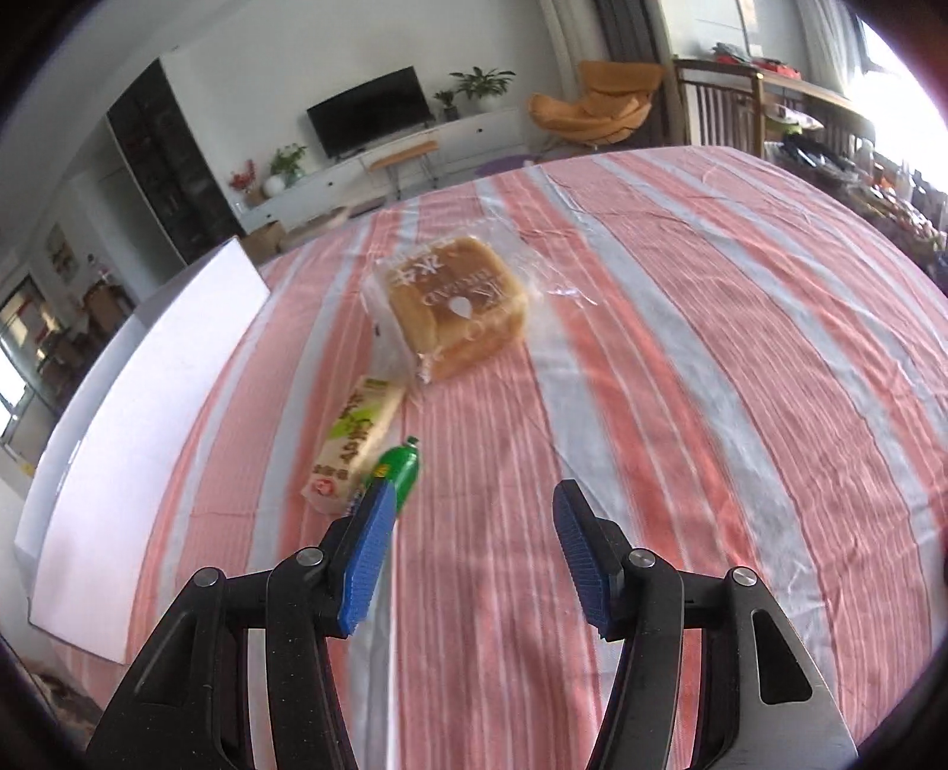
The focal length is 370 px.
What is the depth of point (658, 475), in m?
0.15
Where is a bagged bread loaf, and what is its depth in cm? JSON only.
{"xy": [455, 305], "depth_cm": 19.9}
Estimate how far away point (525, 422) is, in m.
0.20
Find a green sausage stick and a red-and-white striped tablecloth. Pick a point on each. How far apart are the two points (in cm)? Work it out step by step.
Green sausage stick: at (399, 465), depth ≈ 17.4 cm
Red-and-white striped tablecloth: at (681, 356), depth ≈ 19.2 cm
Offset across the image ≈ 17.1 cm
Depth offset = 19.2 − 17.4 = 1.8 cm
Distance = √(offset across the image² + depth offset²) = √(17.1² + 1.8²) = 17.2 cm
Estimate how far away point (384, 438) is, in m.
0.22
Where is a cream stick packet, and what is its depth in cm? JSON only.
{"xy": [355, 448], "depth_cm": 19.6}
